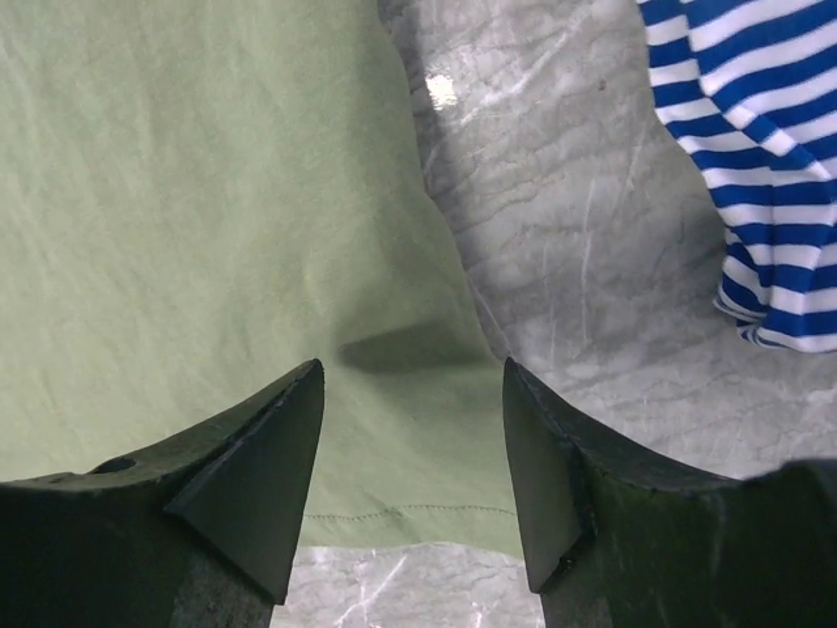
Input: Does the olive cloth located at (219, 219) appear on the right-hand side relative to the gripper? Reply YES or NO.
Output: NO
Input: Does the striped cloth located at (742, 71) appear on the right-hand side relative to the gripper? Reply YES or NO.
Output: YES
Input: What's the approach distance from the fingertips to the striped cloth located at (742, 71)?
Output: 26 mm
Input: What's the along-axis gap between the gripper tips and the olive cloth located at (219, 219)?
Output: 59 mm
